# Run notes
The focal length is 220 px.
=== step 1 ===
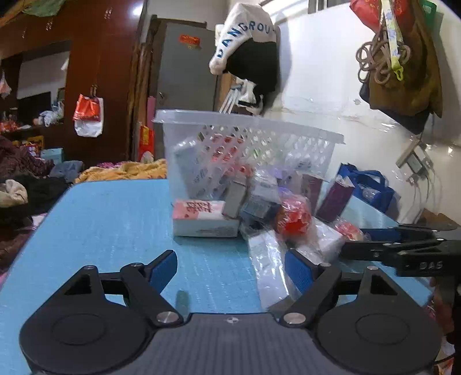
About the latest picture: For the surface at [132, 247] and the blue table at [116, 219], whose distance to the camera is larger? the blue table at [116, 219]
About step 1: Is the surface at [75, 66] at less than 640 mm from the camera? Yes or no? no
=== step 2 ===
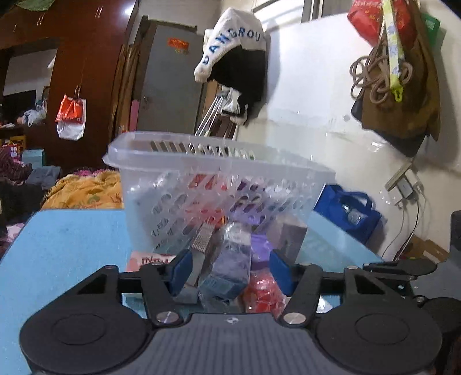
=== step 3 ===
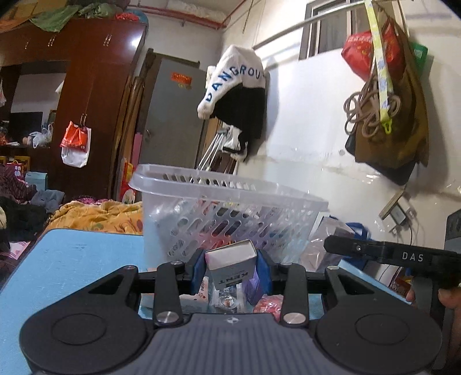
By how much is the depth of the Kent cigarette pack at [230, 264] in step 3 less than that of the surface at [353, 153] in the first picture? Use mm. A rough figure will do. 673 mm
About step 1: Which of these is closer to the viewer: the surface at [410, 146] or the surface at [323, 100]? the surface at [410, 146]
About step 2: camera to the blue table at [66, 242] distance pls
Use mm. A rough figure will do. 220 mm
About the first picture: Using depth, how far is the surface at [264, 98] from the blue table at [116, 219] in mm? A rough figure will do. 1461 mm
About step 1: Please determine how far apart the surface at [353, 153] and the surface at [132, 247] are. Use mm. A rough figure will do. 925 mm
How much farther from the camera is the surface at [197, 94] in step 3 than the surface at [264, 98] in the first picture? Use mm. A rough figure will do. 1146 mm
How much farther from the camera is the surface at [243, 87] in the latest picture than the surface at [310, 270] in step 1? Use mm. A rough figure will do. 1207 mm
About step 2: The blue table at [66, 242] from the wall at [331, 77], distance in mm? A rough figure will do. 1112 mm
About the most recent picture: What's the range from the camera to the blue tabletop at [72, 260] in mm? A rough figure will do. 231 mm
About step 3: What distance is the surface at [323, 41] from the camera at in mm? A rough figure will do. 1007 mm
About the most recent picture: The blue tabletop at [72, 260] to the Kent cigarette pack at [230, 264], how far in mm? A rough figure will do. 240 mm
